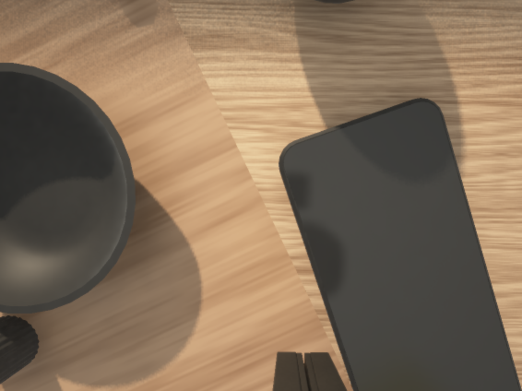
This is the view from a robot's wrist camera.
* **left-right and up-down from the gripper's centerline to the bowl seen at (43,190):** 4.3 inches left, 2.5 inches up
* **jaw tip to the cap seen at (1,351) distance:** 4.8 inches
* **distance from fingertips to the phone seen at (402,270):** 2.5 inches
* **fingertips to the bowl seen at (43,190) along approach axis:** 1.3 inches
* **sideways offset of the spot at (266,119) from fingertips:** 0.5 inches left
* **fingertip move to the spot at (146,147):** 2.6 inches left, 3.2 inches up, 1.5 inches forward
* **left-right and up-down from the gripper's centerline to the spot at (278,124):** 0.3 inches left, 3.6 inches up
